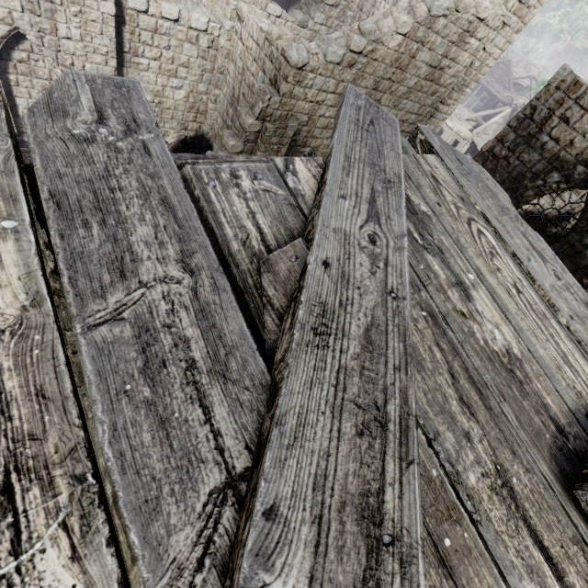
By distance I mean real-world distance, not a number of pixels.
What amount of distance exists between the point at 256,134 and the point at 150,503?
12695 mm

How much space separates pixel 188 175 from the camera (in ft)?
4.98

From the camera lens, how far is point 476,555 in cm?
123

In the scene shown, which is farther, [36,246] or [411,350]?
[411,350]

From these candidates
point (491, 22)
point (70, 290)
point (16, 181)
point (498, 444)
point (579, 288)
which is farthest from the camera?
point (491, 22)

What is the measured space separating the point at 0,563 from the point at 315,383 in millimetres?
935

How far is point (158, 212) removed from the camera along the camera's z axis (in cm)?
131

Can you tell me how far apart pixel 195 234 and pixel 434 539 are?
1.63m

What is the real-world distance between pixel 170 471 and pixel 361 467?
23.6 inches

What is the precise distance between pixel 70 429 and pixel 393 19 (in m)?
14.6

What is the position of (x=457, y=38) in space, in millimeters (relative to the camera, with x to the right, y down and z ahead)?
(6630, -10403, 11953)

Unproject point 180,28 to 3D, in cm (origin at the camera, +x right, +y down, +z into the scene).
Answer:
(-450, -1055, 1166)

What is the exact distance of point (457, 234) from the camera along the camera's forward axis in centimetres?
228

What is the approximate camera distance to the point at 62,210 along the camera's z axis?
114 centimetres

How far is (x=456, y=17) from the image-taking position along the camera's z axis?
11148mm

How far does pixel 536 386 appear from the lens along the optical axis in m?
1.86

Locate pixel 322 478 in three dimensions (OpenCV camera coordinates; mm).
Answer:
(86, 568, 907)

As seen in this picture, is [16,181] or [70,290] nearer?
[70,290]

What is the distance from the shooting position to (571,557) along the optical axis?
141cm

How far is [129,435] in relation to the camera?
882 mm

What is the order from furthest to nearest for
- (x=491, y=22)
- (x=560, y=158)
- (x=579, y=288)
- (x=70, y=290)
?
(x=491, y=22), (x=560, y=158), (x=579, y=288), (x=70, y=290)

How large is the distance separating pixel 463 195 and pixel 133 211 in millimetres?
2622

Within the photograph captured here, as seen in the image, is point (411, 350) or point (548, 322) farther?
point (548, 322)
